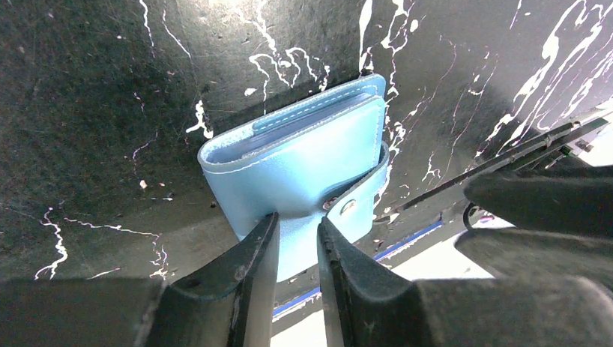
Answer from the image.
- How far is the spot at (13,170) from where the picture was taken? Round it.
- 3 inches, roughly.
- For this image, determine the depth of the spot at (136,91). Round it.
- It's about 4 inches away.
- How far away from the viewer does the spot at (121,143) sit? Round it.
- It's 4 inches away.
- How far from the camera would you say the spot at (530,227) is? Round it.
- Roughly 5 inches from the viewpoint.
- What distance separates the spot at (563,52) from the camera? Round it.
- The camera is 8 inches from the spot at (563,52).
